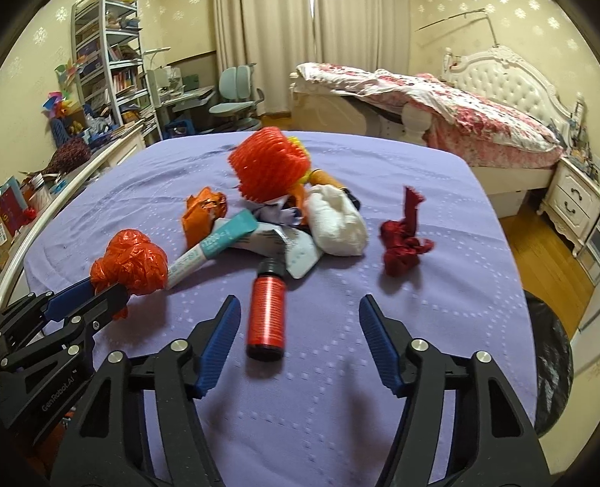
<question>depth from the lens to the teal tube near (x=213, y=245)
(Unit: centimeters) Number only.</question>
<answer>17.6</answer>
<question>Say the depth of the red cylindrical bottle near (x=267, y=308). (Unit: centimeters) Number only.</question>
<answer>13.8</answer>
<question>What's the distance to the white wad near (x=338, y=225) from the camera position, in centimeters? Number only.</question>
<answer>17.6</answer>
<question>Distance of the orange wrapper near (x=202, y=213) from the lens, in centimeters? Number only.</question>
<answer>18.6</answer>
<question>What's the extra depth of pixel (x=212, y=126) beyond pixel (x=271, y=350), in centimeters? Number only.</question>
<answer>228.4</answer>
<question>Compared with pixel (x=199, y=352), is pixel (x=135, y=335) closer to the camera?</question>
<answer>No.</answer>
